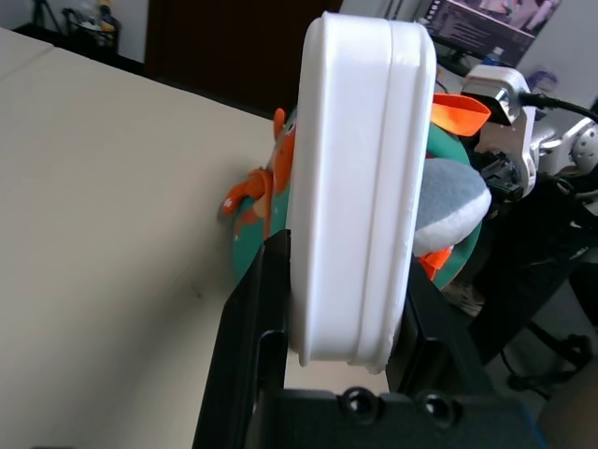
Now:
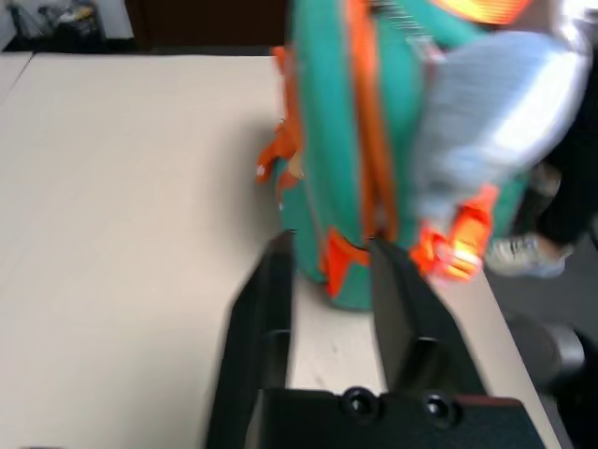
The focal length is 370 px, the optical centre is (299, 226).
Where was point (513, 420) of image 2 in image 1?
on the gripper
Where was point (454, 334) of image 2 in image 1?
on the gripper
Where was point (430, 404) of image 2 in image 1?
on the gripper
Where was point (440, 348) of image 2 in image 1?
on the gripper
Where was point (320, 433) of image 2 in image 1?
on the gripper
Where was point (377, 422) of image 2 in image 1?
on the gripper
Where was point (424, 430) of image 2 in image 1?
on the gripper
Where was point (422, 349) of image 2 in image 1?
on the gripper
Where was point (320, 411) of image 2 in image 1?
on the gripper
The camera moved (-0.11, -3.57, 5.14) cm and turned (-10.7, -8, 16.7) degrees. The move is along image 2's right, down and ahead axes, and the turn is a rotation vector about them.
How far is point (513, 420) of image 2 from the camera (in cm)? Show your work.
In image 1: it moves with the camera, so can't triangulate
Estimated depth ≈ 5.8 cm
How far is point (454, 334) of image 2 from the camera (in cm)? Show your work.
In image 1: it moves with the camera, so can't triangulate
Estimated depth ≈ 8.3 cm
